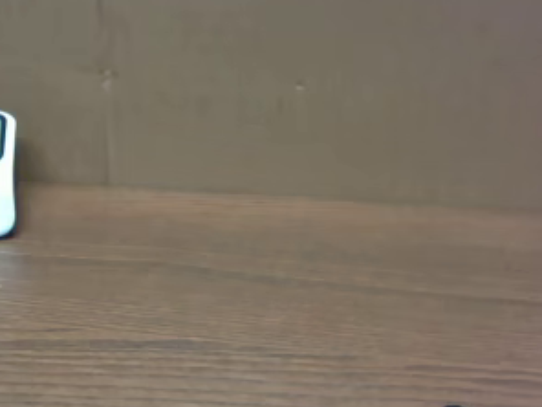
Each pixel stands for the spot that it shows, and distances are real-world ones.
Question: what is distance between point [511, 151] and point [143, 17]
No need to be exact. Tell me briefly.
Answer: About 0.37 meters apart.

Question: Which is the far one, point [143, 17] or point [43, 290]? Tell me briefly.
Answer: Point [143, 17], by depth.

Question: Point [141, 147] is less than 0.3 meters from camera, true?
Answer: No.

